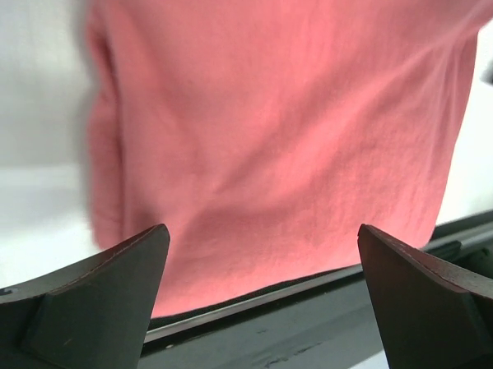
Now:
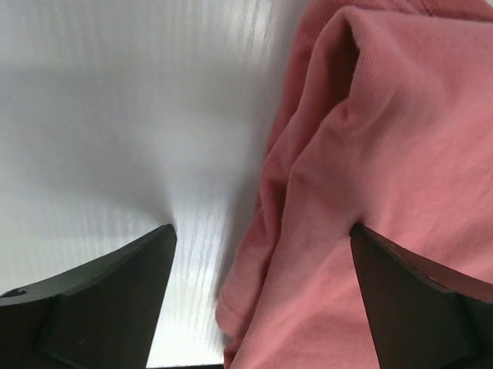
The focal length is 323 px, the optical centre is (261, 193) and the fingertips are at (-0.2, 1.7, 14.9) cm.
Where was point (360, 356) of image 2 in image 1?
[259, 246]
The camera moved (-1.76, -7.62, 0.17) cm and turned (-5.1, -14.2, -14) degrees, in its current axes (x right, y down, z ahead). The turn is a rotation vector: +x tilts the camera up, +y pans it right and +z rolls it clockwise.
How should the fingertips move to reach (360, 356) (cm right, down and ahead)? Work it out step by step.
Match in image 1: (259, 246)
Lens distortion: small
Without the rotation = (259, 246) rotated by (5.1, 14.2, 14) degrees = (330, 226)
Parallax in y = 226 − 356 = -130 px
Pixels from centre = 226 − 193 = 33 px
Depth = (focal length × move down − pixels from centre × move ahead) ÷ parallax = (323 × (-7.62) − 33 × 0.17) ÷ (-130) = (-2461.26 − 5.61) ÷ (-130) = -2466.87 ÷ (-130) = 19.0 cm
Right of the camera ≈ 5.9 cm
Down from the camera ≈ 9.8 cm
Offset = (right, down, depth) − fingertips = (5.9, 9.8, 19.0) − (-0.2, 1.7, 14.9) = (6.1, 8.1, 4.1) cm
Between the fingers? no
